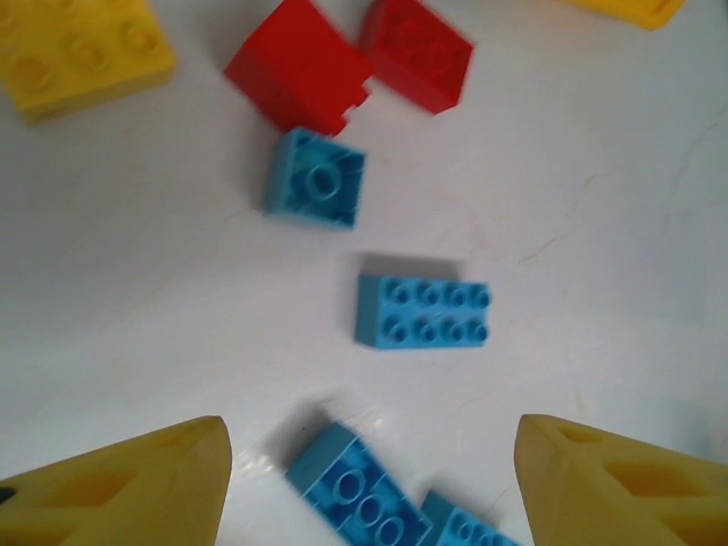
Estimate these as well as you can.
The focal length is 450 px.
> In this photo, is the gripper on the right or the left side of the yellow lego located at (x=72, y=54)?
Right.
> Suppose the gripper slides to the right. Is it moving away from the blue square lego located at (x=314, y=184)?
Yes.
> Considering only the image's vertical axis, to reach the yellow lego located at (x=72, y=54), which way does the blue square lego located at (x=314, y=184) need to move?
Up.
